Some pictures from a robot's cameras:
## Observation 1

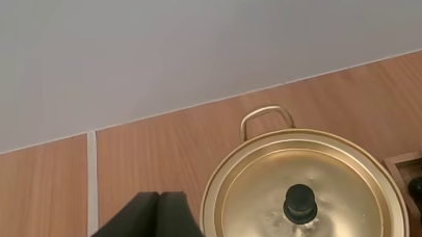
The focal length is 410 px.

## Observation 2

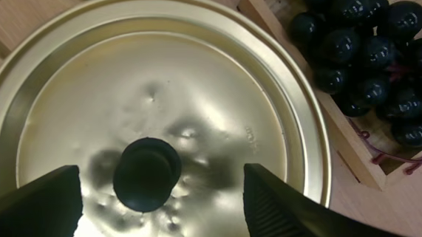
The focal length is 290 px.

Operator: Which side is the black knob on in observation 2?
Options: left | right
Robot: left
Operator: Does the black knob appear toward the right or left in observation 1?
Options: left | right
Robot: right
